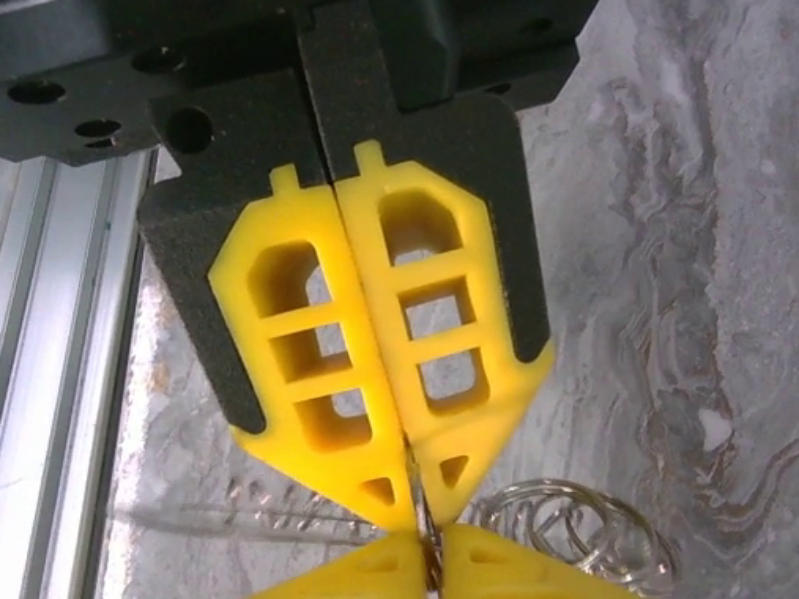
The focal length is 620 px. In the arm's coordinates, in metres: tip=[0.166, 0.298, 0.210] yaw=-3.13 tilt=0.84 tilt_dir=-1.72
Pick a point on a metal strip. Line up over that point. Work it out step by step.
Metal strip: pixel (38, 238)
Spot straight below the gripper: (356, 572)
Error right in the image ≈ -0.160 m
Error up in the image ≈ 0.154 m
Image right, in the arm's axes = (cos(yaw), sin(yaw)) = (cos(-3.13), sin(-3.13)) = (-1.000, -0.012)
Image up, in the arm's axes = (-sin(yaw), cos(yaw)) = (0.012, -1.000)
Move = error right * image right + error up * image up = -0.160 * (-1.000, -0.012) + 0.154 * (0.012, -1.000) = (0.162, -0.152) m
New position = tip + move = (0.166, 0.298) + (0.162, -0.152) = (0.328, 0.146) m
Length of the move = sqrt(0.162^2 + (-0.152)^2) = 0.222 m
Lined up before the move (within 0.02 m)? 0.222 >= 0.02, so no
